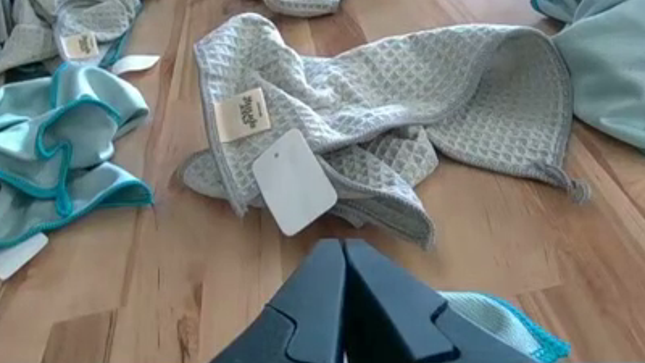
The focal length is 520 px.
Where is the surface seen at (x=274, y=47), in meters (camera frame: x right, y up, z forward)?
(-0.029, 0.082, 0.319)

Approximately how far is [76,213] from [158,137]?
0.09 m

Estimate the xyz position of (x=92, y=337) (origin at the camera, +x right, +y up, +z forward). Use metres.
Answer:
(-0.121, -0.082, 0.270)

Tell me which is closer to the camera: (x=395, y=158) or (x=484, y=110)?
(x=395, y=158)

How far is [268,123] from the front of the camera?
11.38 inches

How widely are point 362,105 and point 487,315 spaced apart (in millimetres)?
152

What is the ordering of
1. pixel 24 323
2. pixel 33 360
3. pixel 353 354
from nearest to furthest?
pixel 353 354
pixel 33 360
pixel 24 323

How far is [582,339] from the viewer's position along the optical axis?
8.49 inches

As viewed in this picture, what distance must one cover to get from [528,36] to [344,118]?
0.12 meters

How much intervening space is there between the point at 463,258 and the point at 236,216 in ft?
0.44

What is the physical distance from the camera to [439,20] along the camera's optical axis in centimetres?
43.5

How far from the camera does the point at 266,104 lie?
0.974ft

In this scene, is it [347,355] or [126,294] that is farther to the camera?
[126,294]

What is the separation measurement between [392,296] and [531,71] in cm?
27.0

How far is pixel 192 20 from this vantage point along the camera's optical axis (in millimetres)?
560

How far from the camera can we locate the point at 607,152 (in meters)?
0.29

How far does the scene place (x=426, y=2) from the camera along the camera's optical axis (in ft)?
1.53

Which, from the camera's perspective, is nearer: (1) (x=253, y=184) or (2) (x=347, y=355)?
(2) (x=347, y=355)

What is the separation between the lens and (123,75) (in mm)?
498

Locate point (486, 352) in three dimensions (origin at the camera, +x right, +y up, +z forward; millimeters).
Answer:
(19, -20, 63)

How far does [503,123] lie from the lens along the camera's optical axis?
310mm

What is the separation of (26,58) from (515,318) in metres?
0.51

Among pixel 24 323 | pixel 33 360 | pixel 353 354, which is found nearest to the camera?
pixel 353 354
